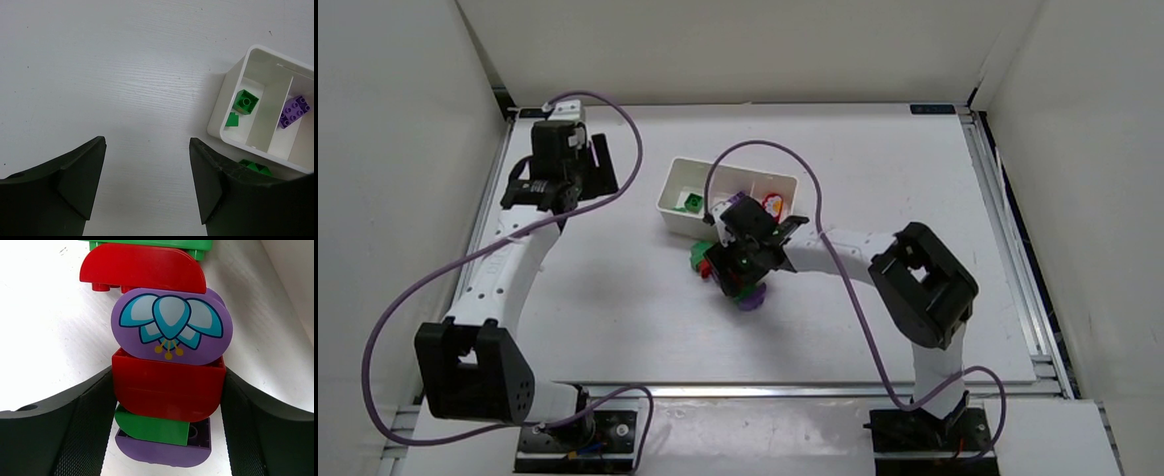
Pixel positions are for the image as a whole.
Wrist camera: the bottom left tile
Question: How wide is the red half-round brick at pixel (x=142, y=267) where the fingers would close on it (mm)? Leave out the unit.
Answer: 19

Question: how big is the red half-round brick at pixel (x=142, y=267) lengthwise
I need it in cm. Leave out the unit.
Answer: 5.9

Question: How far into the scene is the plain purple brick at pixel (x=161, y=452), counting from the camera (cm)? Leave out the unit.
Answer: 14.4

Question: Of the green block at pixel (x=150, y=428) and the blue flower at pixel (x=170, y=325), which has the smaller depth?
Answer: blue flower

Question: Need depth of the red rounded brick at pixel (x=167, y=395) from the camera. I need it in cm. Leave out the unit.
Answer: 12.5

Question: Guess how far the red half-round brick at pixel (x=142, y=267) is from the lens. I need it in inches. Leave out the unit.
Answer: 4.0

